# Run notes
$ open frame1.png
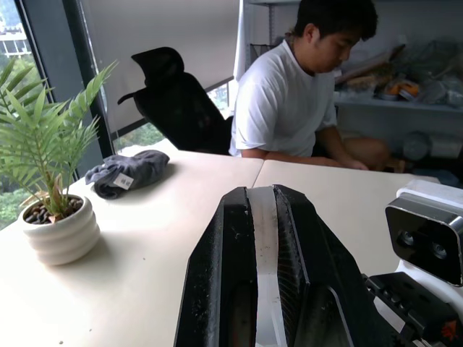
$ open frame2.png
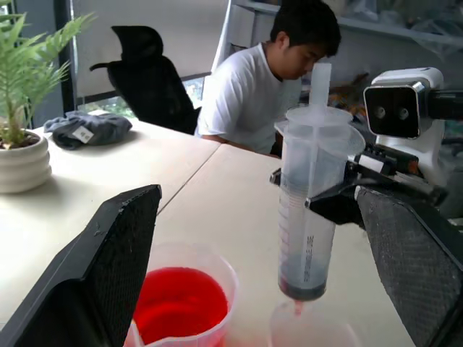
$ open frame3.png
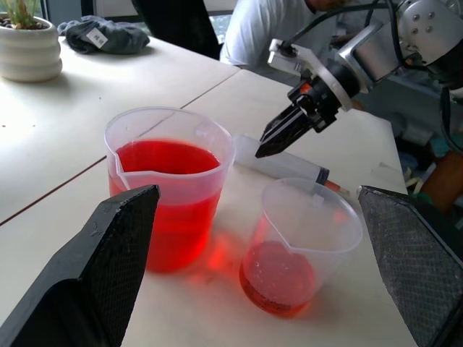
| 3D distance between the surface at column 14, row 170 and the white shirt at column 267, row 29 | 82.2 centimetres. |
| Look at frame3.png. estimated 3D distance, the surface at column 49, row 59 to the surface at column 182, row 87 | 21.7 centimetres. |
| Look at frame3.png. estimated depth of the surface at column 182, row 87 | 54.5 centimetres. |
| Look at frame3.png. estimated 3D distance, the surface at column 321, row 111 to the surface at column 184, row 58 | 47.0 centimetres. |
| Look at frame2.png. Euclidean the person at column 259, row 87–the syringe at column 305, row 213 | 87.1 centimetres. |
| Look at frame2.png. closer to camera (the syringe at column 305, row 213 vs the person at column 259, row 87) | The syringe. |
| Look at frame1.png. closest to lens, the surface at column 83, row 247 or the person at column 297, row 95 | The surface at column 83, row 247. |
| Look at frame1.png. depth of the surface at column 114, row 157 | 60.8 centimetres. |
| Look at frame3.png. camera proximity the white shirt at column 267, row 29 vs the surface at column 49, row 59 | The surface at column 49, row 59. |
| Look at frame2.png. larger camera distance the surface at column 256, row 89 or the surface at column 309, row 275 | The surface at column 256, row 89. |
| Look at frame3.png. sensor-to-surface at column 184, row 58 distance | 67.9 centimetres. |
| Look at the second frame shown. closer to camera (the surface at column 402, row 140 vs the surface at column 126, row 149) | The surface at column 402, row 140. |
